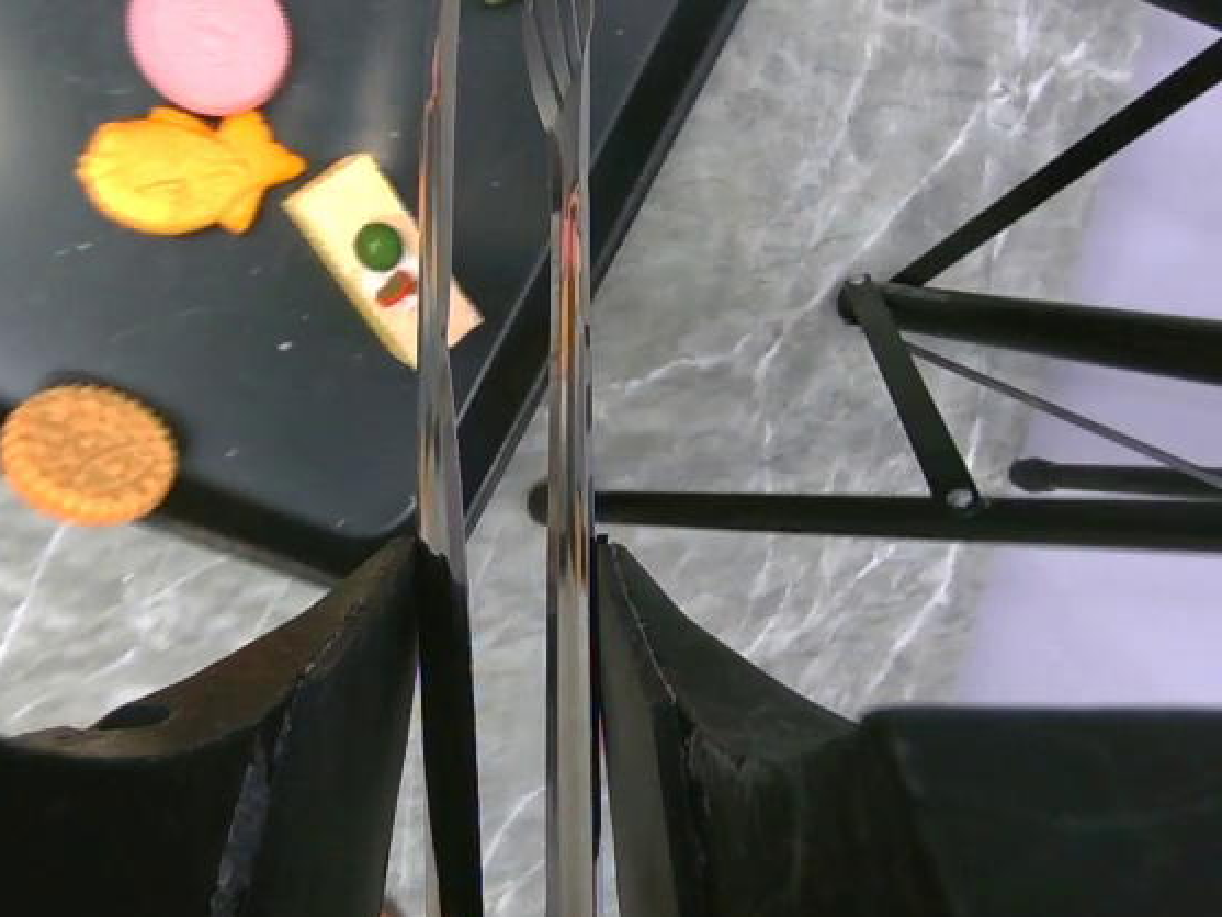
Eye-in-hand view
Q: I want to know how far the round orange biscuit at (88, 457) is from the fish-shaped orange pastry at (165, 176). Answer in inches. A rough figure will do.
A: 3
Q: The fish-shaped orange pastry at (165, 176) — depth? Answer in inches. A rough figure will do.
A: 10
Q: 2 inches of clearance, enough for the fish-shaped orange pastry at (165, 176)? Return a boolean.
A: True
